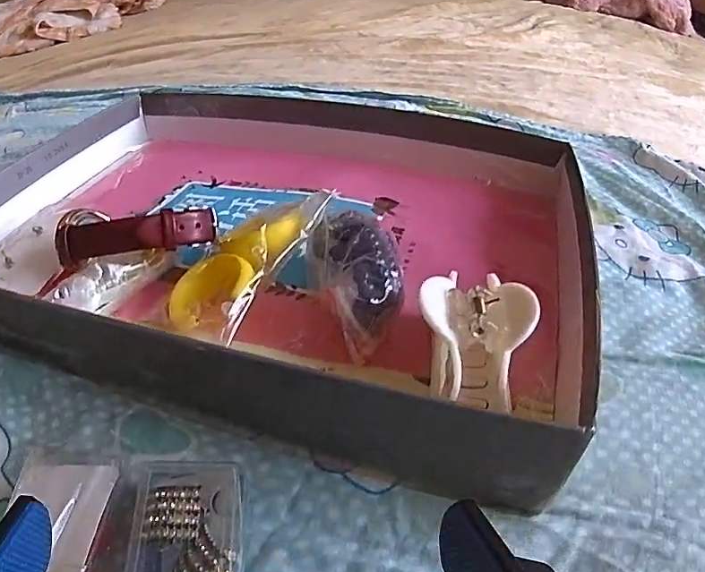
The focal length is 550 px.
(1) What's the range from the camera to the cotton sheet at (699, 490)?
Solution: 16.0 cm or so.
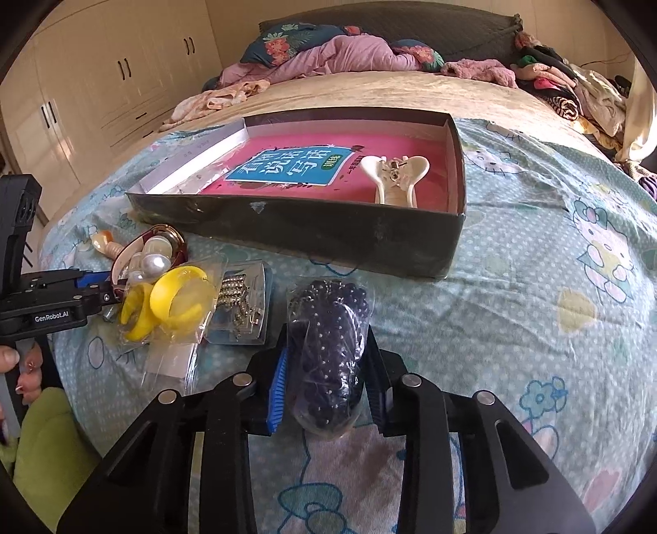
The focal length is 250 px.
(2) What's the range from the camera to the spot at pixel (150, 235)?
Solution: 16.9 cm or so.
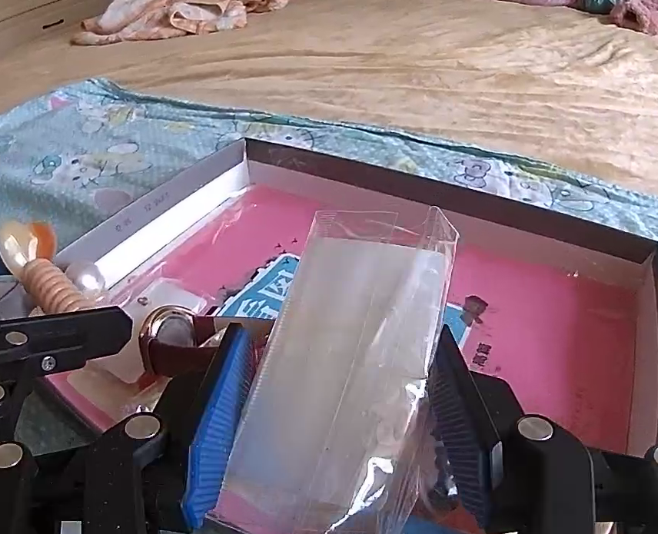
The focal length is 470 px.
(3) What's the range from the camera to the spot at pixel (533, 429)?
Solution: 7.5 cm or so.
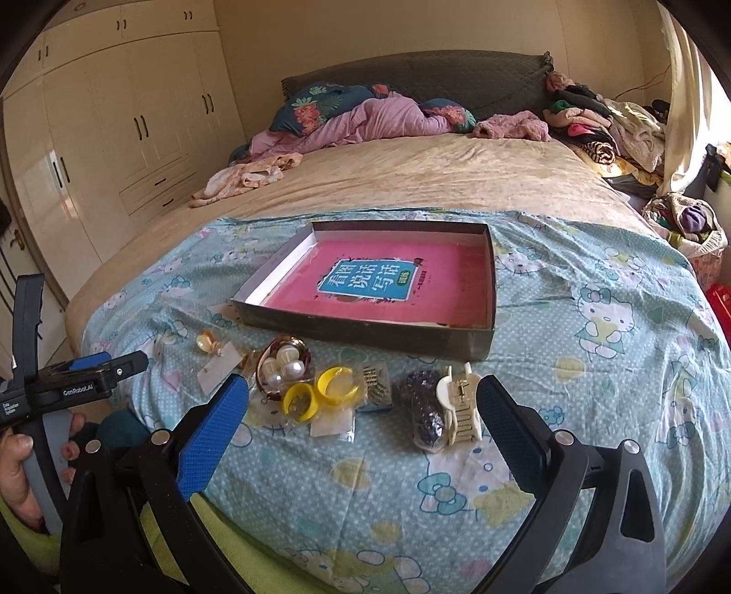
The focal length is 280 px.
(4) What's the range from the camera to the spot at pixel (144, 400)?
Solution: 26.9 cm or so.
